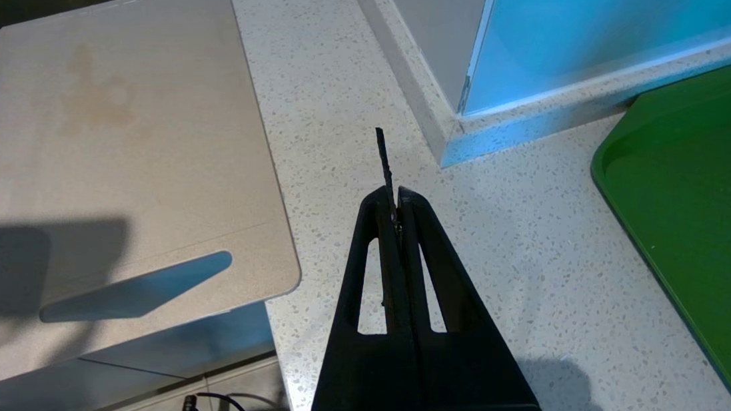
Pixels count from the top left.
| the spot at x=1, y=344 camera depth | 12in |
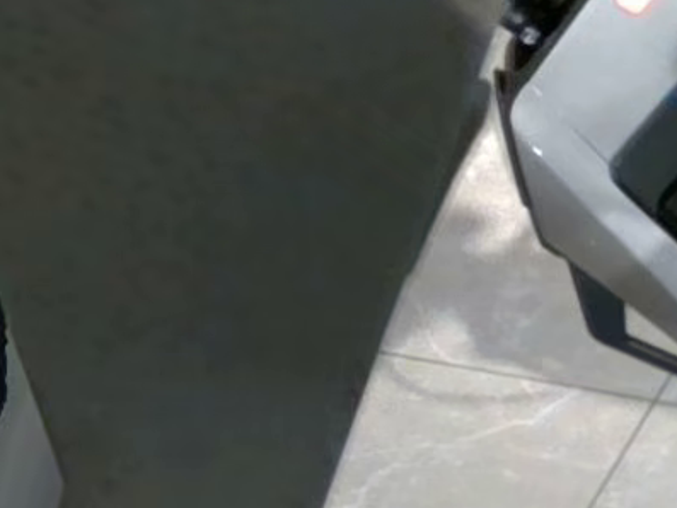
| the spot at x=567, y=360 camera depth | 49in |
